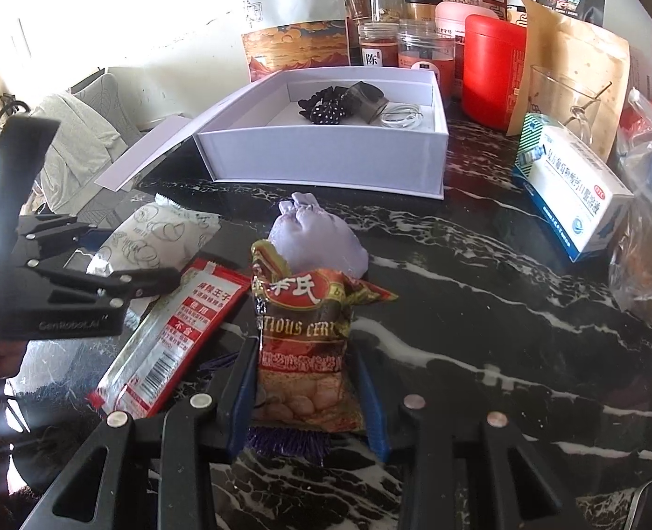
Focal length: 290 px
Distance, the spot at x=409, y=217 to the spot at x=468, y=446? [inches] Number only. 7.0
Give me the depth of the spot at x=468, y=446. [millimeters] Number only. 63
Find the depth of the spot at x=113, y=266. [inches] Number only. 5.8
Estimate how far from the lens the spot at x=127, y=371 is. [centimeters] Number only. 14.3
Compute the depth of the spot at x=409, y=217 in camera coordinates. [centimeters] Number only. 21.5
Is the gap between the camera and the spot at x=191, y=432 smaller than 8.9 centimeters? yes
